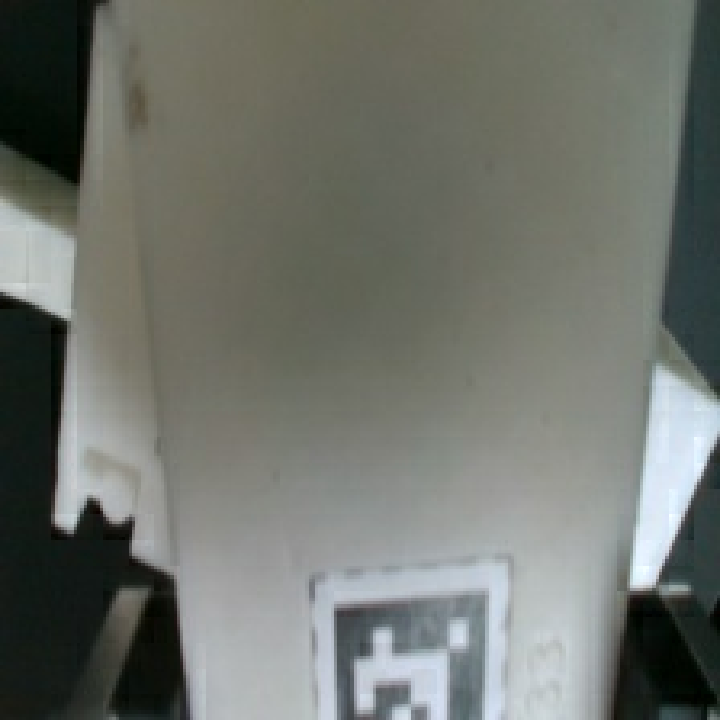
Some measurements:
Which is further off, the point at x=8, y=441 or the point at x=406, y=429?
point at x=8, y=441
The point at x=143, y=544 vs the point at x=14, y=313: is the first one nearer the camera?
yes
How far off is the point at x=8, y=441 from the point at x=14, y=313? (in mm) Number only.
39
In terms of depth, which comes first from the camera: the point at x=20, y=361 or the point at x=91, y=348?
point at x=91, y=348
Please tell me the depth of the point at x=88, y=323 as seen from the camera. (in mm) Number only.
96
